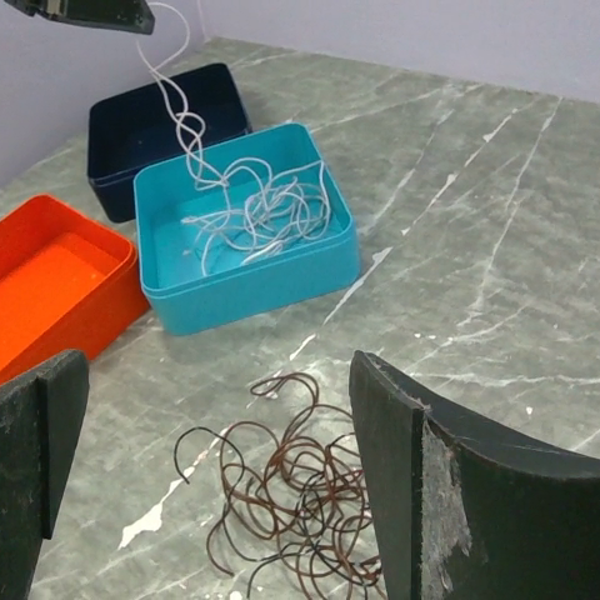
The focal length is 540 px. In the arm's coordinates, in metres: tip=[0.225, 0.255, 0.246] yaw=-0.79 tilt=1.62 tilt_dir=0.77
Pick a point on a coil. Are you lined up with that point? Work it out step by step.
Coil: at (249, 213)
Going straight down, the gripper lands at: (323, 596)
Gap right in the picture ≈ -0.038 m
Gap up in the picture ≈ 0.358 m
Picture right, in the arm's axes = (cos(yaw), sin(yaw)) = (cos(-0.79), sin(-0.79)) = (0.704, -0.710)
Picture up, in the arm's axes = (-sin(yaw), cos(yaw)) = (0.710, 0.704)
Move = gap right * picture right + gap up * picture up = -0.038 * (0.704, -0.710) + 0.358 * (0.710, 0.704) = (0.227, 0.279) m
Target = tip + move = (0.225, 0.255) + (0.227, 0.279) = (0.452, 0.534) m
Distance to move = sqrt(0.227^2 + 0.279^2) = 0.360 m
Lined up (within 0.02 m)? 0.360 >= 0.02, so no
